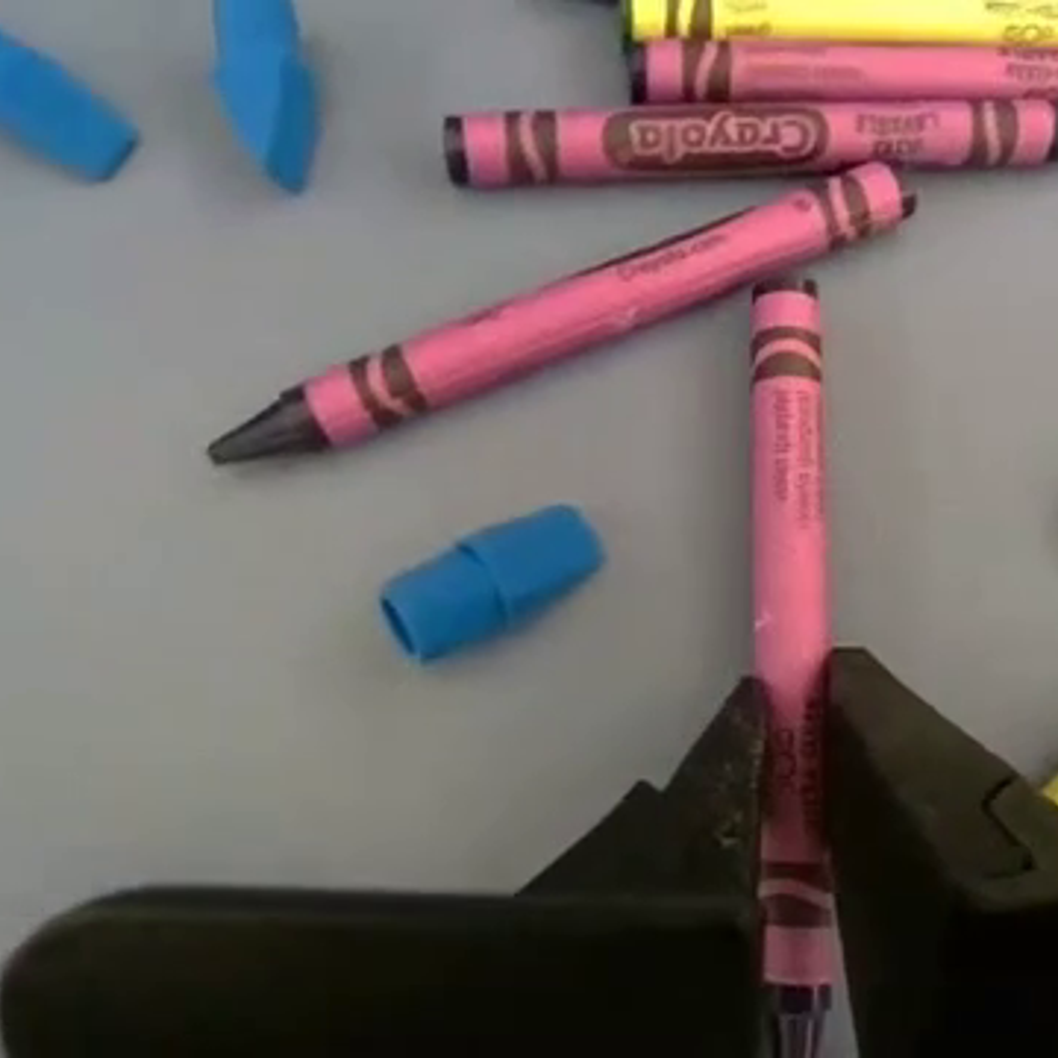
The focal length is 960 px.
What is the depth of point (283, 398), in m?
0.108
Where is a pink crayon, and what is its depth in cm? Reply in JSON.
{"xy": [515, 148], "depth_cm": 11.7}
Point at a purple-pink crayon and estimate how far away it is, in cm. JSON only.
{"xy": [436, 368], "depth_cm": 10.9}
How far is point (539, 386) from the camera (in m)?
0.116
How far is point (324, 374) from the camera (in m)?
0.109
